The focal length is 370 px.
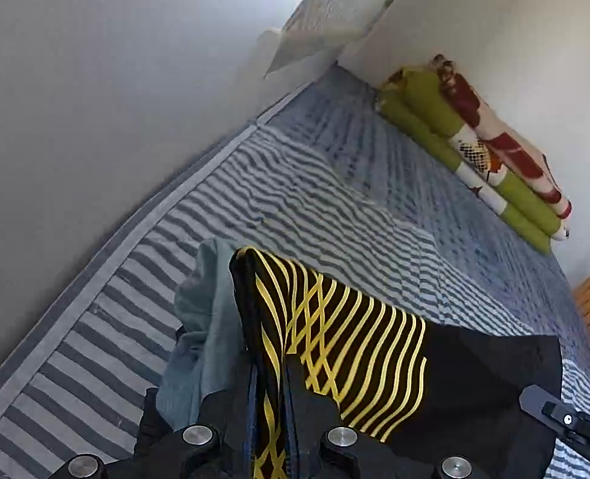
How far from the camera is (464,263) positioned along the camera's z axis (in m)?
0.69

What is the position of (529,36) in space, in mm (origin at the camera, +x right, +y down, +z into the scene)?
(1000, -881, 1194)

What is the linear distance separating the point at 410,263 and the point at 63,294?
46.9 centimetres

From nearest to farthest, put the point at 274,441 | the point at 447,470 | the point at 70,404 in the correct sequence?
the point at 447,470 → the point at 274,441 → the point at 70,404

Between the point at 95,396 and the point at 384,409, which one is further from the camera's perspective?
the point at 95,396

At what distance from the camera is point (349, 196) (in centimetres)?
58.8

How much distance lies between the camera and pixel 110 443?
0.620ft

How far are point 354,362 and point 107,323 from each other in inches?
7.55

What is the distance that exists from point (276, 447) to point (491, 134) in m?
1.25

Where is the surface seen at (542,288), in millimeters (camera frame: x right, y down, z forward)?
(765, 131, 969)

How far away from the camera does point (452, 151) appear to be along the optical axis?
44.94 inches

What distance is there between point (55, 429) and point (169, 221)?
8.53 inches

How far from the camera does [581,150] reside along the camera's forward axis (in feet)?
4.45

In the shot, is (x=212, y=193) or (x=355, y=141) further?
(x=355, y=141)

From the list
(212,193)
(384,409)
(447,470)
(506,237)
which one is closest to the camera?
(447,470)

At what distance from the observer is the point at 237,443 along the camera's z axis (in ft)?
0.24

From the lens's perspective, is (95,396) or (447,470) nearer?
(447,470)

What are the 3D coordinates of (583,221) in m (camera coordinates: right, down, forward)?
(1.462, -0.130, 1.488)

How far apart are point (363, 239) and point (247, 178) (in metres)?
0.18

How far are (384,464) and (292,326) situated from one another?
6.8 cm

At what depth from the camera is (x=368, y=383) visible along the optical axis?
0.14 metres

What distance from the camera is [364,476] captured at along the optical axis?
0.204 ft

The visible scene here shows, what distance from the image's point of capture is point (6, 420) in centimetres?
15.9
